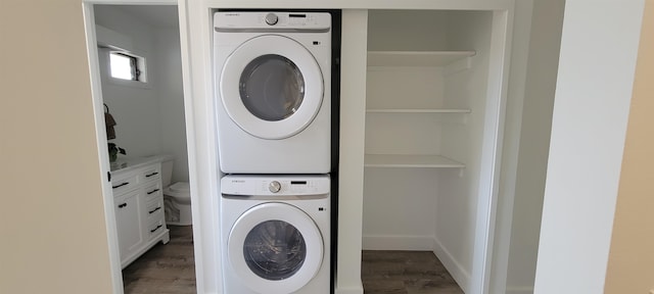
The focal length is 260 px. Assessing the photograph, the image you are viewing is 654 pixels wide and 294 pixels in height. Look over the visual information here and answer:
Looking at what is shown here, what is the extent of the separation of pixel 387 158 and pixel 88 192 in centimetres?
180

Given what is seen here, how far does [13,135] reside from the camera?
390mm

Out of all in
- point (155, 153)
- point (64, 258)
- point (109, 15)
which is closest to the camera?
point (64, 258)

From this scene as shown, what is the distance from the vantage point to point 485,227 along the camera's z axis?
1.57 metres

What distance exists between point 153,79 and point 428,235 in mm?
3296

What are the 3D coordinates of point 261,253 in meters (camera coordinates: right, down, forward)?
(-0.38, 0.62, 1.51)

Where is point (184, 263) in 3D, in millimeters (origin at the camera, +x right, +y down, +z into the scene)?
(-1156, 949, 2109)

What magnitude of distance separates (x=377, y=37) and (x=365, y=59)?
747 millimetres

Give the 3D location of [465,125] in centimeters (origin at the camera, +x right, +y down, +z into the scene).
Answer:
(98, -15, 183)

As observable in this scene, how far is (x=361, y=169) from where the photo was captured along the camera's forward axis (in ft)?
5.09

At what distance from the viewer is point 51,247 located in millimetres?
454

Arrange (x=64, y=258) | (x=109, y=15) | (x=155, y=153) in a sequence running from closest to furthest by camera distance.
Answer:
(x=64, y=258), (x=109, y=15), (x=155, y=153)

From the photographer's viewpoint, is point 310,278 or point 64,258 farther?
point 310,278

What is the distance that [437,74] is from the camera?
2119 millimetres

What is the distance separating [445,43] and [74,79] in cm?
228

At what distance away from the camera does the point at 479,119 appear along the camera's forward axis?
5.42 feet

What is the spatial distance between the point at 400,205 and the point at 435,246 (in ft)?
1.55

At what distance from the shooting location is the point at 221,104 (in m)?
1.38

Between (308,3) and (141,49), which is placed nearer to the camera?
(308,3)

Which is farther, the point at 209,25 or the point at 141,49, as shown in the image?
the point at 141,49

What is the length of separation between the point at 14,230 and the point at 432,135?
89.8 inches

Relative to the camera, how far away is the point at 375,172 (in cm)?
226

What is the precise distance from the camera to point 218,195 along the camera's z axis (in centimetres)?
152
